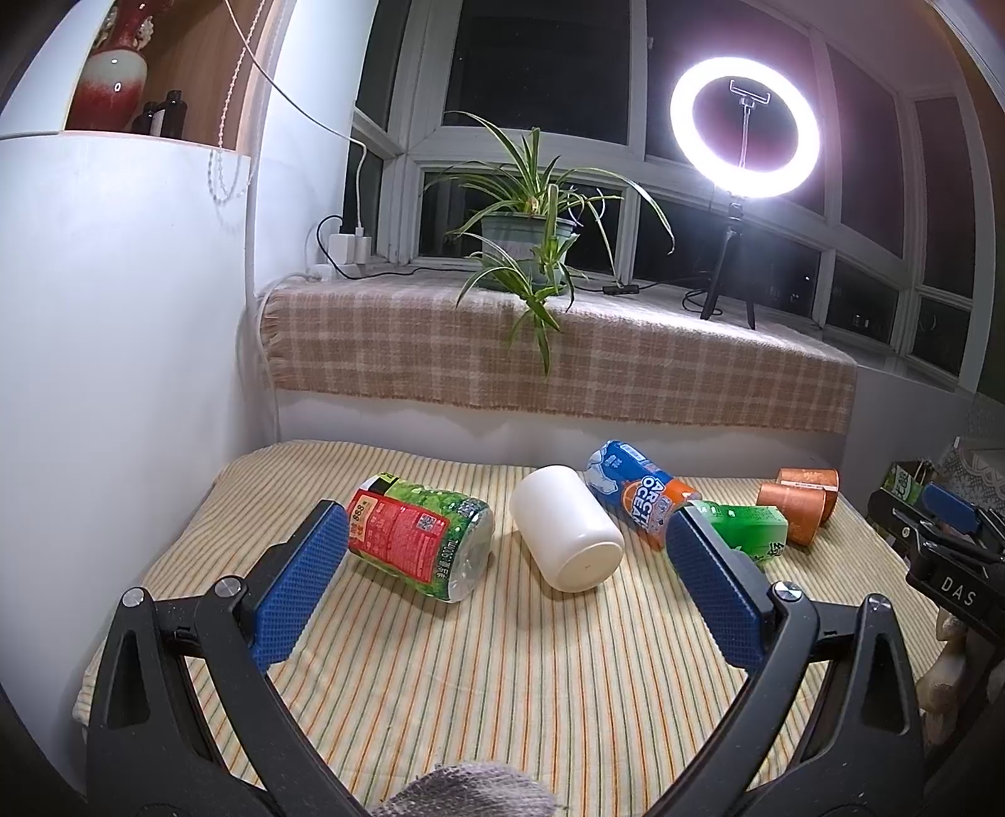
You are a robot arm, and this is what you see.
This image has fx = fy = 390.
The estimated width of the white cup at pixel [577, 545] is 68 mm.
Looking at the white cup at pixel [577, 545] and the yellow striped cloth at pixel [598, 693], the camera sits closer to the yellow striped cloth.
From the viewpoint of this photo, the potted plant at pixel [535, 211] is 508 mm away.
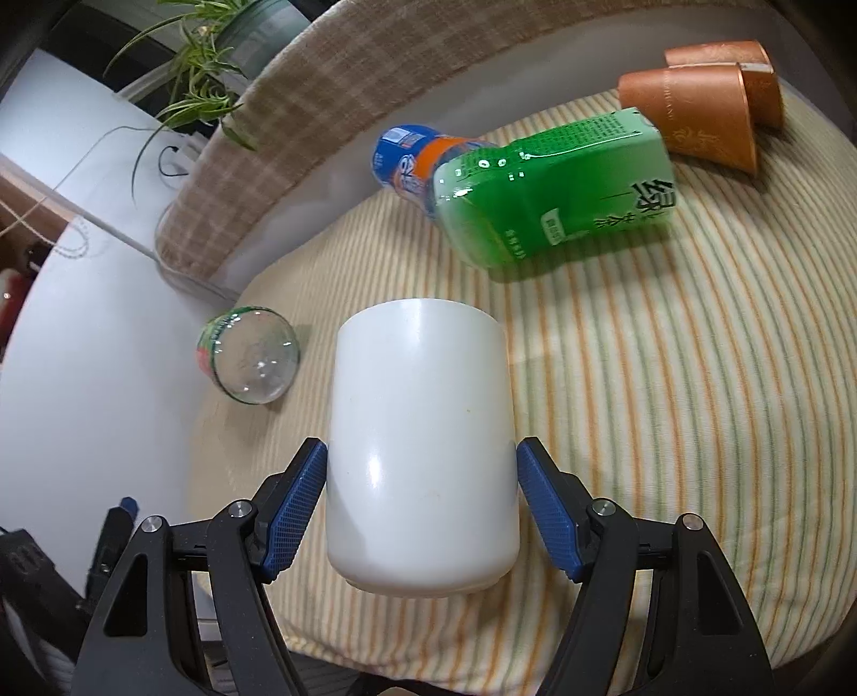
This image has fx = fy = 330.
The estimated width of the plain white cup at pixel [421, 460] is 63 mm.
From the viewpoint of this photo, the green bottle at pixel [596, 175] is 113 mm away.
